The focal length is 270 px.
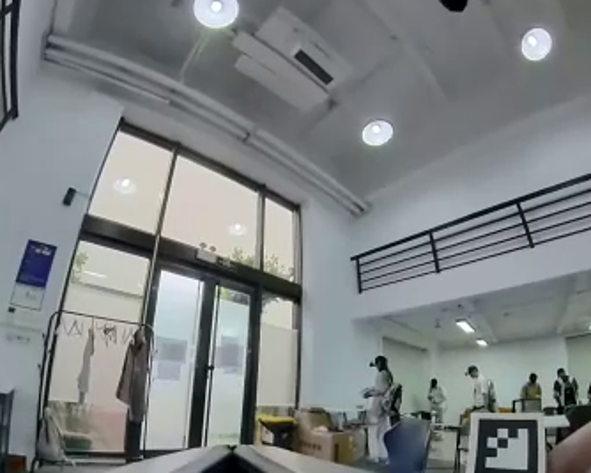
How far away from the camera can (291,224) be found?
4.958 metres

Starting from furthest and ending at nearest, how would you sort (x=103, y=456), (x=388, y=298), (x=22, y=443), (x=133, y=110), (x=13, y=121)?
(x=388, y=298)
(x=133, y=110)
(x=13, y=121)
(x=103, y=456)
(x=22, y=443)

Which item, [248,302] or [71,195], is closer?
[71,195]

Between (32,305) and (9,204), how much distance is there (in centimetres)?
104.5

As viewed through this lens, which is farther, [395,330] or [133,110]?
[395,330]

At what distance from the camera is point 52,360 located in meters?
1.605

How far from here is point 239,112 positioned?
4344mm

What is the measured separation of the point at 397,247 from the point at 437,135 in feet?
7.203

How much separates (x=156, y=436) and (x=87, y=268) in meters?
1.977

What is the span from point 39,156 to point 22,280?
4.548 ft

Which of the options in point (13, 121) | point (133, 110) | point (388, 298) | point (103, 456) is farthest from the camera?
point (388, 298)

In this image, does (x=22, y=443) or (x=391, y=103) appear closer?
(x=22, y=443)

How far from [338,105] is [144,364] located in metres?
4.847

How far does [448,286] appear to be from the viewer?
12.942 feet

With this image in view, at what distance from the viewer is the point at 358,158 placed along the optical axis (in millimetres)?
5575

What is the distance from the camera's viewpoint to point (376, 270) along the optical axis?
4914 mm

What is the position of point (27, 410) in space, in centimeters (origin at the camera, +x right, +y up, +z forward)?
(-212.4, -126.7, 114.3)

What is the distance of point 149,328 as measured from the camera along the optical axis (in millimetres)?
2323

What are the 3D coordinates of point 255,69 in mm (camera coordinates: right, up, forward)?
(-442, 2310, 3616)

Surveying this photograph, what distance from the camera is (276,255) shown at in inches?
171.62

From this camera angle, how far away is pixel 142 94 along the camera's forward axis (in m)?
3.107

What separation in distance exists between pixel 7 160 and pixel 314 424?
4.701 m

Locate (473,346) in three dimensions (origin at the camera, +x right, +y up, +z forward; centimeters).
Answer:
(405.5, -213.1, 533.0)
